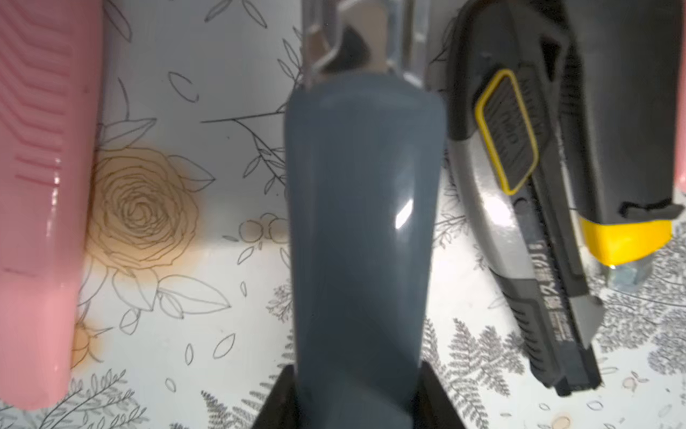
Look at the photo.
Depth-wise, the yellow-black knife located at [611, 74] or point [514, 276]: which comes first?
the yellow-black knife located at [611, 74]
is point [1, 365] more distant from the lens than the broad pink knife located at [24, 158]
yes
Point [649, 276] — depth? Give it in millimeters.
144 mm
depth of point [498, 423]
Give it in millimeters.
174 mm
